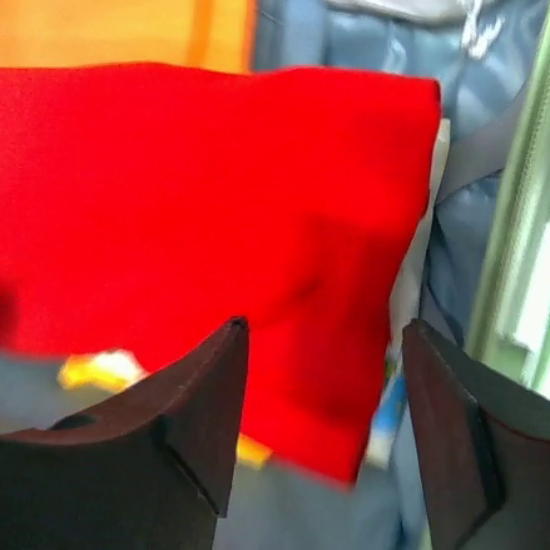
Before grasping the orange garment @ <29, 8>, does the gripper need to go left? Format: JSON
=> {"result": true}
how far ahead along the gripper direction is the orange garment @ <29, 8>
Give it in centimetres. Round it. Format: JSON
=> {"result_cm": 21}
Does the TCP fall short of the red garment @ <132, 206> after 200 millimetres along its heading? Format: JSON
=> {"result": false}
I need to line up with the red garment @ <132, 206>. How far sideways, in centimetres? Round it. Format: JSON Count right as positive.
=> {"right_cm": -9}
